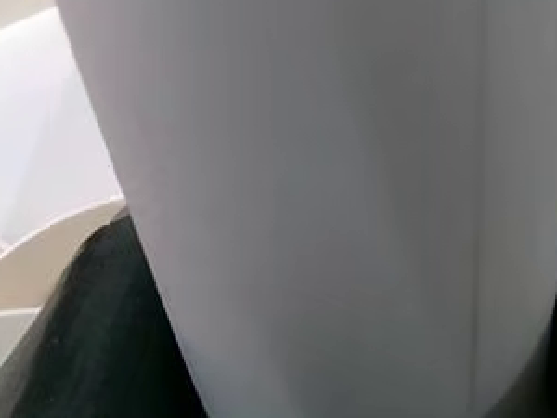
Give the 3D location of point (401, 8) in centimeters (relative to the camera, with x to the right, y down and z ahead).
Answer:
(0.9, -1.4, 5.1)

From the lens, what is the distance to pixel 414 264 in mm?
54

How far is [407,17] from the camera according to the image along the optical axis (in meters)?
0.05

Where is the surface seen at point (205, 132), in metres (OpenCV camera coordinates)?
(-0.005, -0.005, 0.053)

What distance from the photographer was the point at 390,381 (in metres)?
0.06

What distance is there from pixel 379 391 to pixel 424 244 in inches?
0.53

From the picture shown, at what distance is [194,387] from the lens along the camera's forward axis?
0.07 metres

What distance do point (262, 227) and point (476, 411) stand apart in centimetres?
2.5

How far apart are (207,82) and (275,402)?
0.03 metres

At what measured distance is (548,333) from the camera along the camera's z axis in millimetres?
66

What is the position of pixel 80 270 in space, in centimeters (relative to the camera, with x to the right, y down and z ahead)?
(-1.8, 0.6, 7.1)

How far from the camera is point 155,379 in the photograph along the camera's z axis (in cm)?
6.4

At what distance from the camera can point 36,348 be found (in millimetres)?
65

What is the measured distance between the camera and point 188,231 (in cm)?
5.6

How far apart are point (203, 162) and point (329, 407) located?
0.89 inches

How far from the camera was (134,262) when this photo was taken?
0.07 metres

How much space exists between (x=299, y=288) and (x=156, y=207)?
0.01 m
